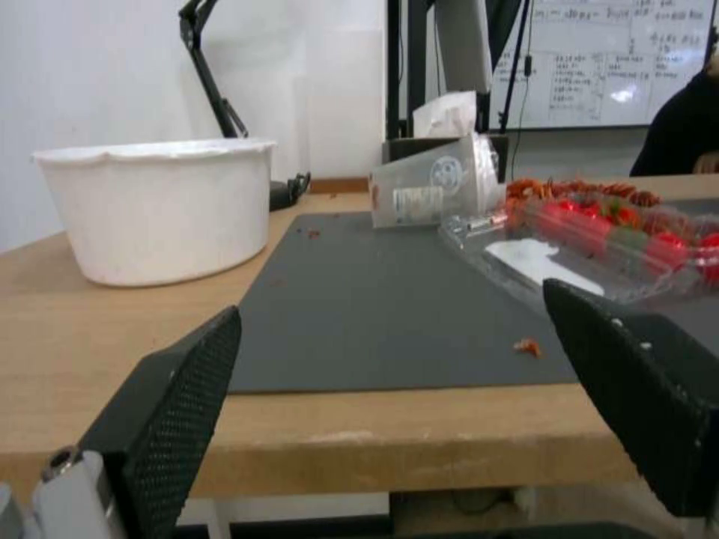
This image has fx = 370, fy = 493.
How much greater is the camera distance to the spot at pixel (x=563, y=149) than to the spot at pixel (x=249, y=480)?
241.3 cm
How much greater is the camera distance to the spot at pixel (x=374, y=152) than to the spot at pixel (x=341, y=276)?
40.2 cm
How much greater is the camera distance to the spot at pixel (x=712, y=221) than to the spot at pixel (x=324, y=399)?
12.9 cm
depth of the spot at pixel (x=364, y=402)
18.8 cm
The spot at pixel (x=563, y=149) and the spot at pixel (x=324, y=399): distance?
290.0 cm
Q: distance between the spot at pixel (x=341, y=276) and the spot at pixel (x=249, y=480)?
18.7 cm
